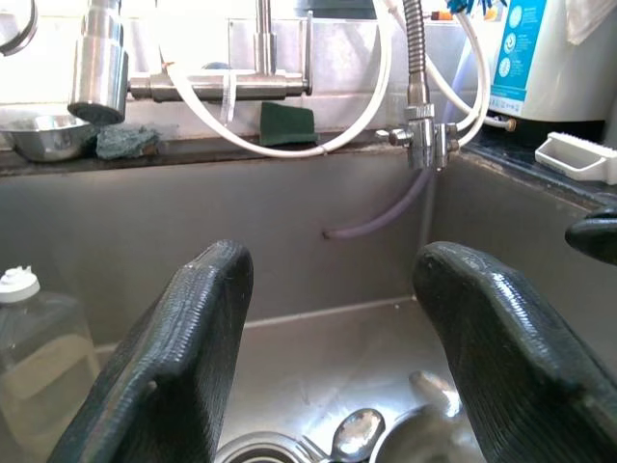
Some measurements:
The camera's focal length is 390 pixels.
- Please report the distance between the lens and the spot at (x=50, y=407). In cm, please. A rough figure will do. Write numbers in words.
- thirty-four centimetres
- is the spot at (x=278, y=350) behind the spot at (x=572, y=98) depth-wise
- yes
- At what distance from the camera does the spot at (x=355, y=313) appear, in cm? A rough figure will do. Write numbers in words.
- fifty-two centimetres
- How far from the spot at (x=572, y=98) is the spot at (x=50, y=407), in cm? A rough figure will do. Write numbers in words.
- fifty-seven centimetres
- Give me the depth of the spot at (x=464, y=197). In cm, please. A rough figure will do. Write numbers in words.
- forty-two centimetres
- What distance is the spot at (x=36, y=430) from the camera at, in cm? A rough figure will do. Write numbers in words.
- thirty-four centimetres
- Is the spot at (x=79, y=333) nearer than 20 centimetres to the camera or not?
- no
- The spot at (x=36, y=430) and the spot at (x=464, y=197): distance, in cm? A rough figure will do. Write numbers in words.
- forty-seven centimetres
